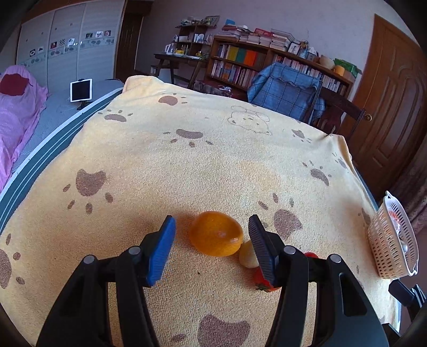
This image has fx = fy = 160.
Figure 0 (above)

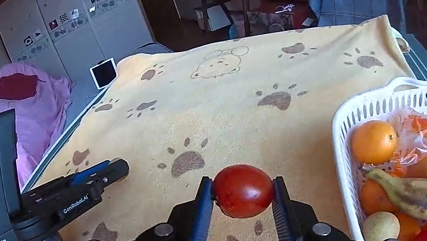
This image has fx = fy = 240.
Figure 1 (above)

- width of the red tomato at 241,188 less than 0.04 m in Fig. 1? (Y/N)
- Y
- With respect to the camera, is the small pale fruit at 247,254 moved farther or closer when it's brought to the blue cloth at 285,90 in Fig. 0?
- farther
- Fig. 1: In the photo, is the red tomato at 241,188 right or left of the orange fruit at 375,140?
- left
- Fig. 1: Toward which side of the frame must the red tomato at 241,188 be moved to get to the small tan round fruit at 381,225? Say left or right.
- right
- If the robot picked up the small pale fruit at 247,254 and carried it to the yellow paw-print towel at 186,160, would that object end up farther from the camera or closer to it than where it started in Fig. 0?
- farther
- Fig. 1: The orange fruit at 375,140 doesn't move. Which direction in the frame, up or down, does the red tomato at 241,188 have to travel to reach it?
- up
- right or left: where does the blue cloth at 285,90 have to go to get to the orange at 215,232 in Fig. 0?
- left
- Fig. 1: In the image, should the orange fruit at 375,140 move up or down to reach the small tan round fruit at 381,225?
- down
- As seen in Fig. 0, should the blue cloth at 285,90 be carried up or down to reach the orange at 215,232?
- down
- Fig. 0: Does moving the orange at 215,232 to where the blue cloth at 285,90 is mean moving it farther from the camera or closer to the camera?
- farther
